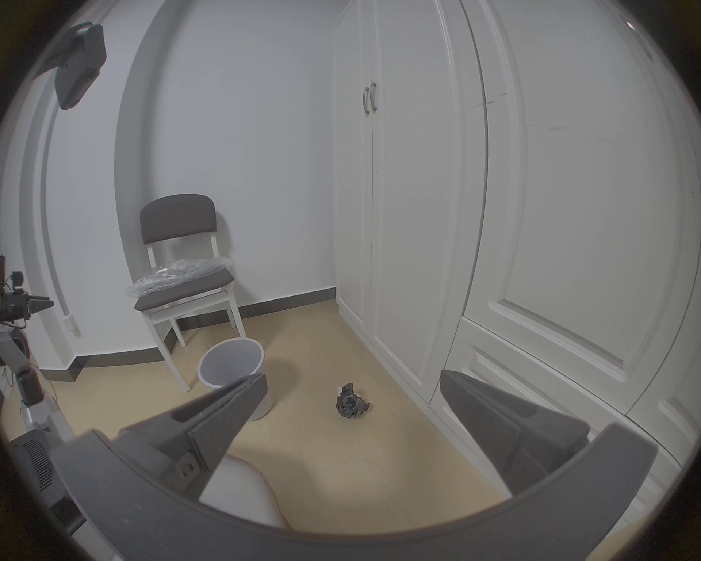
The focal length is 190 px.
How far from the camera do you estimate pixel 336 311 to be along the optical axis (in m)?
1.256

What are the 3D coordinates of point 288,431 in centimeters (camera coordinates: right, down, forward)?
(-20.9, 50.8, 51.9)

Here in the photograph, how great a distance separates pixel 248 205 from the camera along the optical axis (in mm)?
944

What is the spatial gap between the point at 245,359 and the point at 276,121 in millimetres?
1224

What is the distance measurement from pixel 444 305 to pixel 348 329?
2.383 ft

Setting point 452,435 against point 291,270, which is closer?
point 452,435

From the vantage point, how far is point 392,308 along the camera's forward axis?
25.05 inches

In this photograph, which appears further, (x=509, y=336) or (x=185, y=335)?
(x=185, y=335)

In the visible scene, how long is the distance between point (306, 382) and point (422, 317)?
551 mm

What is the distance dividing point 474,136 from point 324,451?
892 millimetres

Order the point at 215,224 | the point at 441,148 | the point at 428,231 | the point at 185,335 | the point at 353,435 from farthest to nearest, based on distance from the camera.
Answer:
1. the point at 185,335
2. the point at 215,224
3. the point at 353,435
4. the point at 428,231
5. the point at 441,148

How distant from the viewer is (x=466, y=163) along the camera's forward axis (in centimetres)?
29.6

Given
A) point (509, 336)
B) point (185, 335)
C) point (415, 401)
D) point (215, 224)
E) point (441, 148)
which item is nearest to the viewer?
point (509, 336)

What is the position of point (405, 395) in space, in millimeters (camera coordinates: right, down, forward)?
(220, 448, 662)

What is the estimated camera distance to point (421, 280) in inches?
19.24

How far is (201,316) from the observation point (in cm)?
100.2

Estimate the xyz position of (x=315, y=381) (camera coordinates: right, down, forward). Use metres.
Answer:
(-0.145, 0.420, 0.730)

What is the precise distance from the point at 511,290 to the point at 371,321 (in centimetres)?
57.8

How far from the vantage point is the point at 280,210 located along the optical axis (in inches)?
40.87

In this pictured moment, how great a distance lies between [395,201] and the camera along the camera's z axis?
20.29 inches

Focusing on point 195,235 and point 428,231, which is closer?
point 428,231

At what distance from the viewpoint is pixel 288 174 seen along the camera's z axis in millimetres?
978

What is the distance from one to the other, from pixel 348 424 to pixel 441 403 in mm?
321
